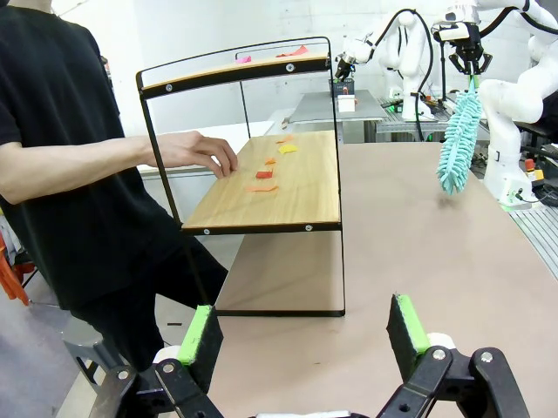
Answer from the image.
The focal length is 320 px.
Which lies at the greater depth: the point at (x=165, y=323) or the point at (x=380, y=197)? It would be the point at (x=165, y=323).
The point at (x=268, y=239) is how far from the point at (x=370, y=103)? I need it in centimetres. Straight line: 180 centimetres.
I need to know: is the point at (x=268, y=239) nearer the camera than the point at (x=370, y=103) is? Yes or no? yes
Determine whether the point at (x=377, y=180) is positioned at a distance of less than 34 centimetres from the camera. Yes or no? no
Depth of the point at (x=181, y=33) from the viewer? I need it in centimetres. 207 centimetres from the camera.
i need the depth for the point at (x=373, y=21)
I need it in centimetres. That's 286 centimetres.
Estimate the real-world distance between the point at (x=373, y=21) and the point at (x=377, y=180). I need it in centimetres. Straight line: 295 centimetres.
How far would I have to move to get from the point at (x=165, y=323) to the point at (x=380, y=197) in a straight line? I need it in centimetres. Roughly 135 centimetres in a straight line.
